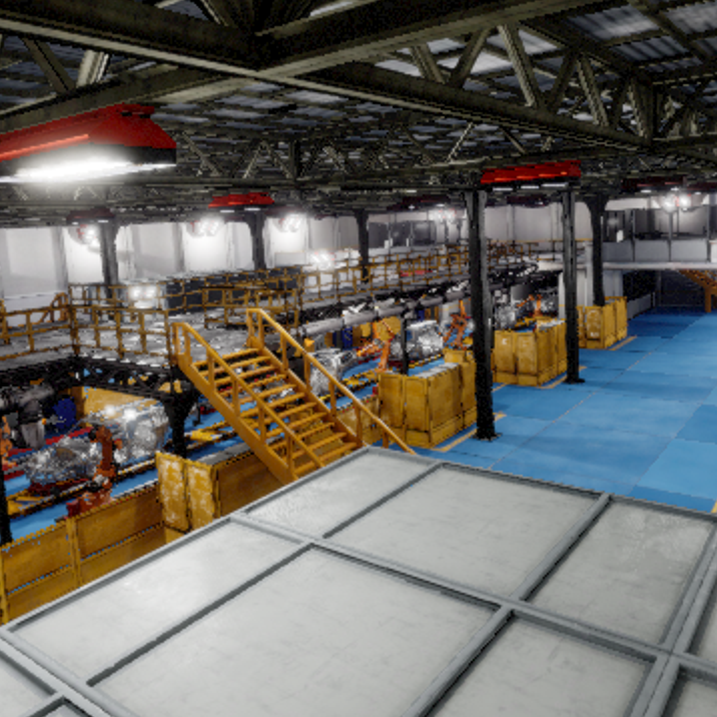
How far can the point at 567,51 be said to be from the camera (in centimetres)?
674

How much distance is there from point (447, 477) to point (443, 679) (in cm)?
304

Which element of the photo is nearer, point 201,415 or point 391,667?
point 391,667

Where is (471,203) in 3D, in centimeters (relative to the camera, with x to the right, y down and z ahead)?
(359, -489, 1938)

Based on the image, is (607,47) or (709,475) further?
(709,475)

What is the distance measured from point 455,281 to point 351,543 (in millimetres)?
26425

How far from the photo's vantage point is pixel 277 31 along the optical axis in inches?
127

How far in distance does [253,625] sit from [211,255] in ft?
153

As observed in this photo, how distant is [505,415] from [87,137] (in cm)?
2057

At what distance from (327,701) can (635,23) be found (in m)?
6.81

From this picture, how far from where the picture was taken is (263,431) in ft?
45.3

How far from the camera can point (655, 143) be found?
8.89m

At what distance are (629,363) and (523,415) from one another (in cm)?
923

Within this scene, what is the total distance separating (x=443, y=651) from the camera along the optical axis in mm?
4188

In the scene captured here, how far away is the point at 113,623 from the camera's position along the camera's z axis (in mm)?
4958

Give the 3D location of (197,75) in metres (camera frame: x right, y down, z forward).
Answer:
(-0.93, -1.68, 3.76)

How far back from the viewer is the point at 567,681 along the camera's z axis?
379 cm

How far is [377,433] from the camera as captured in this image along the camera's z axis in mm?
21787

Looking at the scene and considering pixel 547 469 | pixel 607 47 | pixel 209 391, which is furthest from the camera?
pixel 547 469

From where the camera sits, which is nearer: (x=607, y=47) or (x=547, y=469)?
(x=607, y=47)

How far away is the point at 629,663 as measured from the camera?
3852 mm

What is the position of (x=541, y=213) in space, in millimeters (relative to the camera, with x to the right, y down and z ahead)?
(14901, -11788, 49383)

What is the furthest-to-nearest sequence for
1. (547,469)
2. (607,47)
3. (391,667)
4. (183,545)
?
(547,469), (607,47), (183,545), (391,667)
